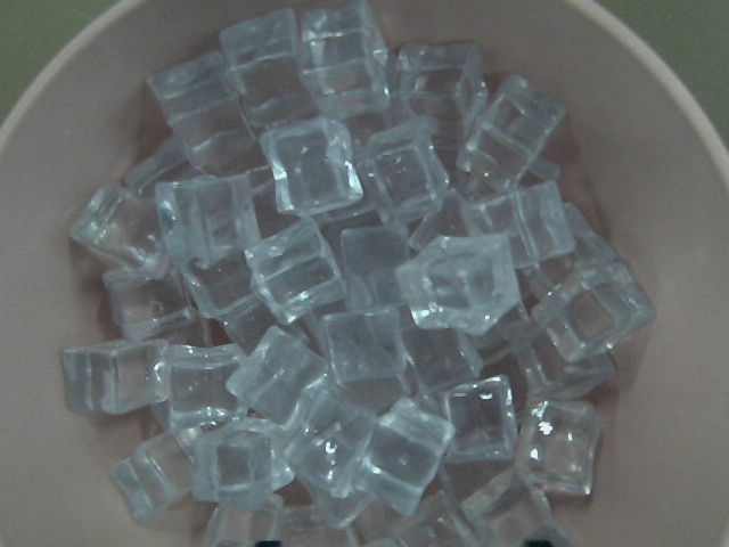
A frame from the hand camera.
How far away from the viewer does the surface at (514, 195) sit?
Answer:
157 millimeters
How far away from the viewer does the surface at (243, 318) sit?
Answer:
166 millimeters
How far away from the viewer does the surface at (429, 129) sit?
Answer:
160 millimeters
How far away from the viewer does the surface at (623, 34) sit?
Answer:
118 millimeters
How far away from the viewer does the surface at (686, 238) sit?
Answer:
142 millimeters
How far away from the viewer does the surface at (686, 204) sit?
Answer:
136 millimeters
